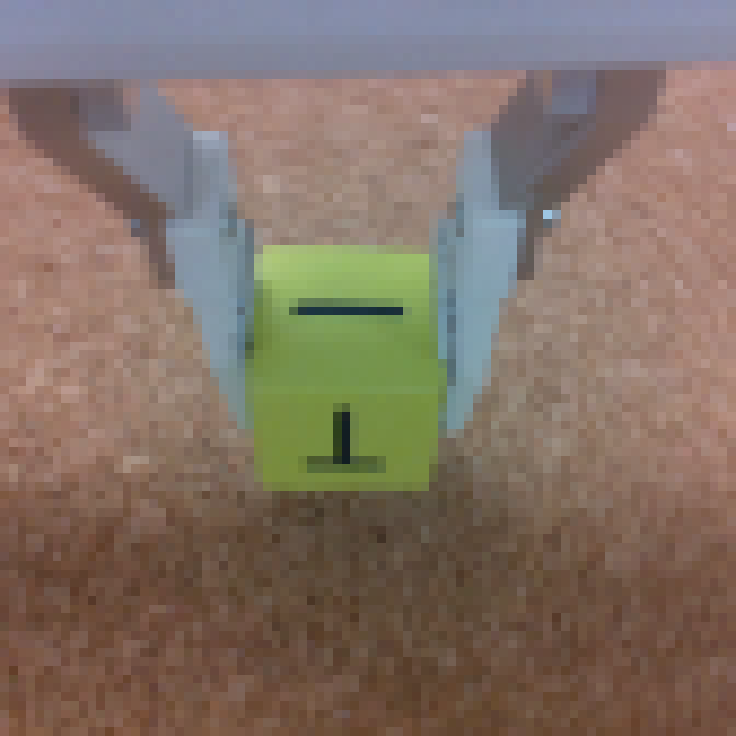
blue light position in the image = Not in this picture.
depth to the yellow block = 7 inches.
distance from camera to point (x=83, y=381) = 9 inches.
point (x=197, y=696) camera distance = 7 inches.
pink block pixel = Pink block not visible.
